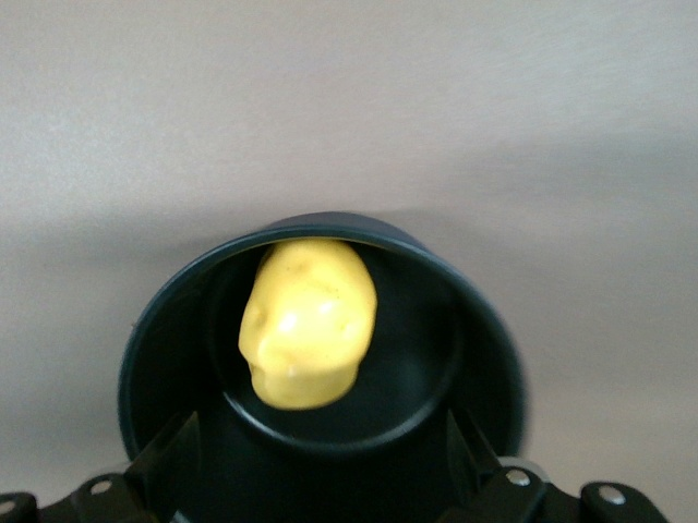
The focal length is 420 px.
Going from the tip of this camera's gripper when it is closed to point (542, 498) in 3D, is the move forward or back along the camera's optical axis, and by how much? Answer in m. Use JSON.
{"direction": "back", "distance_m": 0.066}

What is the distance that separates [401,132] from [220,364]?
17.0 centimetres

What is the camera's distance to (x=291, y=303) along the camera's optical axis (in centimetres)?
18.7

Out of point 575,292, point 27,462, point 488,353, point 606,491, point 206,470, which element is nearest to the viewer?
point 606,491

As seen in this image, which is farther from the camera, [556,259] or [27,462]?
[27,462]

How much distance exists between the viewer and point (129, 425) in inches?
7.16

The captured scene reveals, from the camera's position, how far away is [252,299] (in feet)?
0.66

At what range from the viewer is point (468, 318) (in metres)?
0.23

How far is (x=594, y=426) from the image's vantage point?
273 millimetres

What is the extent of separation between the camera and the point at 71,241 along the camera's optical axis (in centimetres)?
24.7

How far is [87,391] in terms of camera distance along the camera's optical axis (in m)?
0.27

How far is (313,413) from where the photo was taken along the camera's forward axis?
26.2 cm

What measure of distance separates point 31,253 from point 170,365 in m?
0.12

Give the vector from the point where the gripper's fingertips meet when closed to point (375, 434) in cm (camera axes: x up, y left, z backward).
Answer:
(-4.7, -2.6, -10.0)

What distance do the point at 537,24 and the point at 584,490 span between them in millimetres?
216

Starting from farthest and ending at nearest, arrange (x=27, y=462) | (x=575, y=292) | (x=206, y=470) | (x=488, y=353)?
(x=27, y=462) → (x=575, y=292) → (x=206, y=470) → (x=488, y=353)

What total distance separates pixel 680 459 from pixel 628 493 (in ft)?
0.83

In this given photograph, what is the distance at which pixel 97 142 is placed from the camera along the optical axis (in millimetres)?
233

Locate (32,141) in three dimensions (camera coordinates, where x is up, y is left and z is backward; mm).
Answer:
(69, 179, -234)

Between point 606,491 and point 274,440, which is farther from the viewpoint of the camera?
point 274,440

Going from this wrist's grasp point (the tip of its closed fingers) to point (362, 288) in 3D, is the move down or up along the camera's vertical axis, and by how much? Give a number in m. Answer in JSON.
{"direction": "up", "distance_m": 0.048}

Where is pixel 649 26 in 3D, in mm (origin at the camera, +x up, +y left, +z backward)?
(121, -152, -214)

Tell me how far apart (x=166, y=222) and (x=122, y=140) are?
50mm

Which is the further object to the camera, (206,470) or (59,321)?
(59,321)

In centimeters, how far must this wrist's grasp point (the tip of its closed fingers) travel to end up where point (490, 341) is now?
7.6

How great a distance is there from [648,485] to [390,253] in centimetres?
24.2

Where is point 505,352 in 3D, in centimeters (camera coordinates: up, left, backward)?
(-3.4, -5.9, -16.1)
